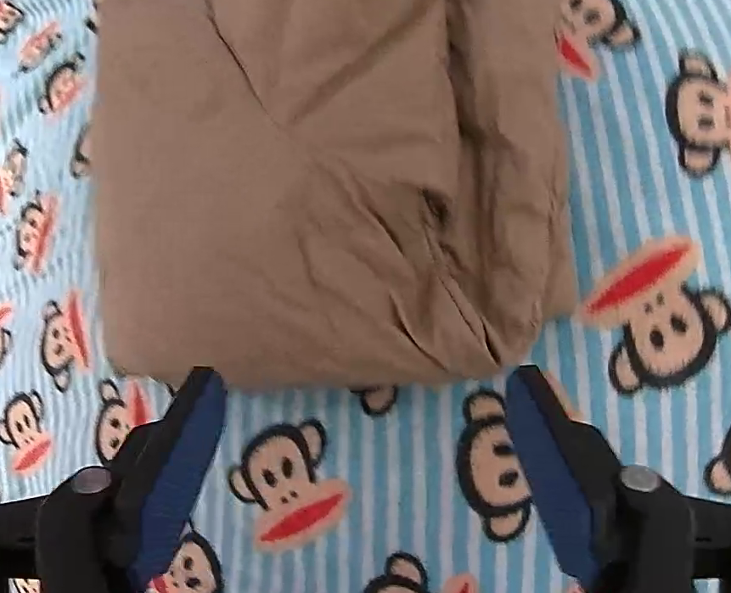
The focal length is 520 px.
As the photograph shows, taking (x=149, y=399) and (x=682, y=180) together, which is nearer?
(x=682, y=180)

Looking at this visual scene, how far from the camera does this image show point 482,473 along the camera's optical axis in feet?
0.873

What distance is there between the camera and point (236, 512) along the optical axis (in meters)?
0.309

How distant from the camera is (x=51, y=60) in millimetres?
456

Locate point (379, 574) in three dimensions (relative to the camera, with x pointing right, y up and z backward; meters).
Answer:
(0.008, -0.160, -0.269)

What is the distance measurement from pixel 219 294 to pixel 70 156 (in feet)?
1.008

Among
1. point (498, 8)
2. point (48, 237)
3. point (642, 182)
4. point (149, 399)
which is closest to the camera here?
point (498, 8)

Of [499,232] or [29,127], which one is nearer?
[499,232]

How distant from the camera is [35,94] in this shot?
1.518 ft

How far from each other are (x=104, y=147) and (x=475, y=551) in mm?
314

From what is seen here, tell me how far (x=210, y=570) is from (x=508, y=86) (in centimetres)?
33.7

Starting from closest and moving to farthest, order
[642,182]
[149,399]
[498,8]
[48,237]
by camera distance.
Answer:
[498,8] → [642,182] → [149,399] → [48,237]

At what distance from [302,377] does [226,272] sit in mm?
64

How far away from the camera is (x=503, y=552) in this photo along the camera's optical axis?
25.2cm

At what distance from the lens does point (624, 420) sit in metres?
0.243

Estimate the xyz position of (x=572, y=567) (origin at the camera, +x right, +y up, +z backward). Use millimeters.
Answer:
(33, -44, -71)

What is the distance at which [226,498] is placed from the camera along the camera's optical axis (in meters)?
0.314

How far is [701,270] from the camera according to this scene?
0.788ft

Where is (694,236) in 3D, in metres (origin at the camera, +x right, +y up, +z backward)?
(0.181, 0.029, -0.244)

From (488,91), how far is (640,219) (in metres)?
0.116

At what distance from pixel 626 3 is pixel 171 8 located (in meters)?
0.291

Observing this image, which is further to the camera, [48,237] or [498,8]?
[48,237]

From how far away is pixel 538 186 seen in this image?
0.720 feet
